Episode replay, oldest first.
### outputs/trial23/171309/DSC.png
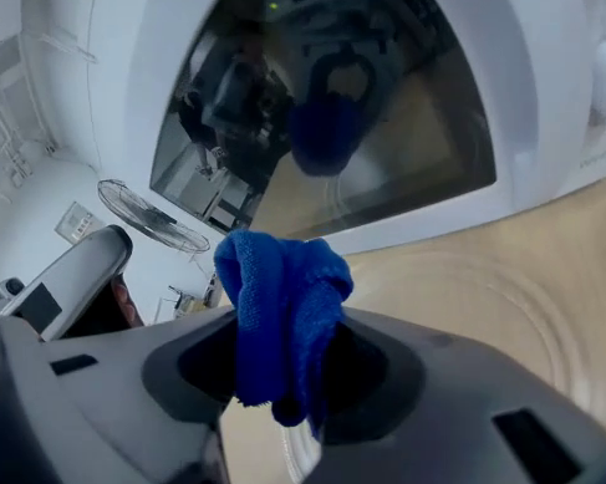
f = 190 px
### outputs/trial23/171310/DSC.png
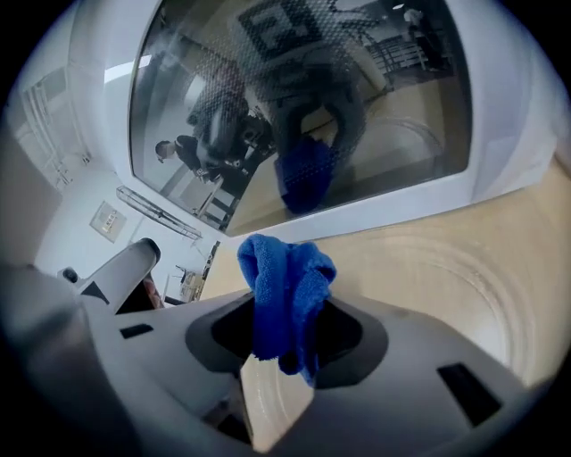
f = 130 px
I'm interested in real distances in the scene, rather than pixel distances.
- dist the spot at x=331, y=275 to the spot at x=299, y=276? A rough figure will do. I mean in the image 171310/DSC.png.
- 1 inch
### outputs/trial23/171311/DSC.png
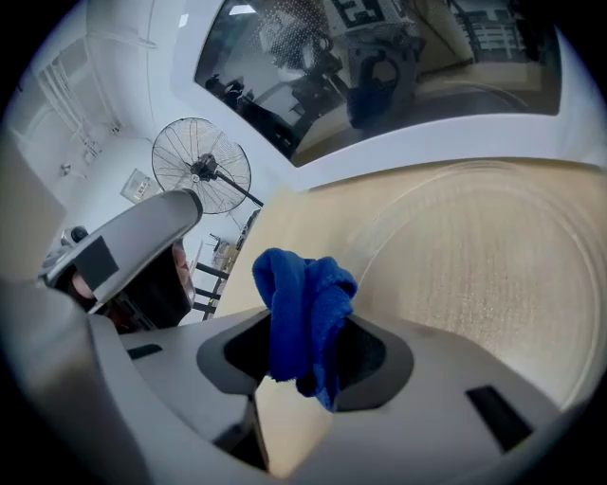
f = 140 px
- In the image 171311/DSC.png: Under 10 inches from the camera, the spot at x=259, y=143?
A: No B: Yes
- B
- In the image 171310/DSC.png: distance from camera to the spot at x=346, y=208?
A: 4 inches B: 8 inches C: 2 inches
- A
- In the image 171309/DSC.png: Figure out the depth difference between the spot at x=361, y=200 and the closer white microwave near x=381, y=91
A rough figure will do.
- 3 inches
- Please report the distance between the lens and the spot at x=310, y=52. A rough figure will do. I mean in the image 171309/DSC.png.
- 2 inches
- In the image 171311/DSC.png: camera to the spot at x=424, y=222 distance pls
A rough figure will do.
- 4 inches
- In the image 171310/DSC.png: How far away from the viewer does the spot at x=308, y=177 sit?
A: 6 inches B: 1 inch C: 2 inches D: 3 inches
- D
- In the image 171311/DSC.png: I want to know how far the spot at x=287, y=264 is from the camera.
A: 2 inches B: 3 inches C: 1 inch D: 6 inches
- B
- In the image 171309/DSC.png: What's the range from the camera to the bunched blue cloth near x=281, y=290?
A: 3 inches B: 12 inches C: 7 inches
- A
